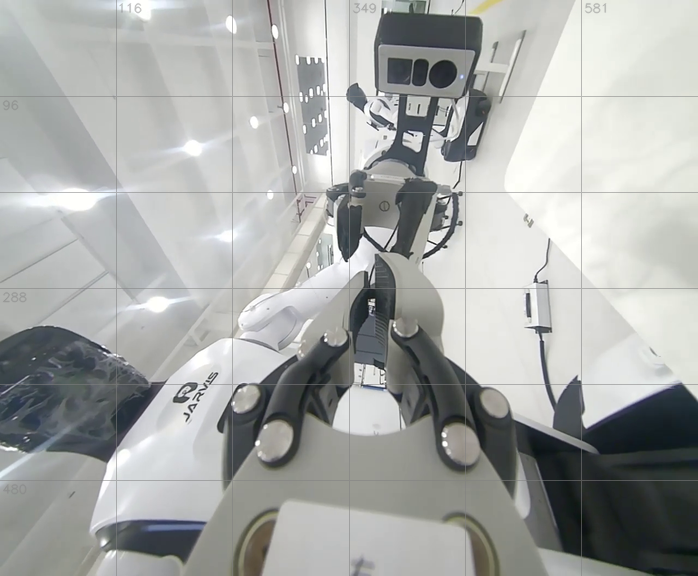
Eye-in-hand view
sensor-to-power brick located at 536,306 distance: 133 centimetres.
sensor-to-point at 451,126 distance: 271 centimetres.
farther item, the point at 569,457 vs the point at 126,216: The point at 126,216.
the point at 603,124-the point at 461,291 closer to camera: The point at 603,124.
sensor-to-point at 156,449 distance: 32 centimetres.
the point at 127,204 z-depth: 420 centimetres.
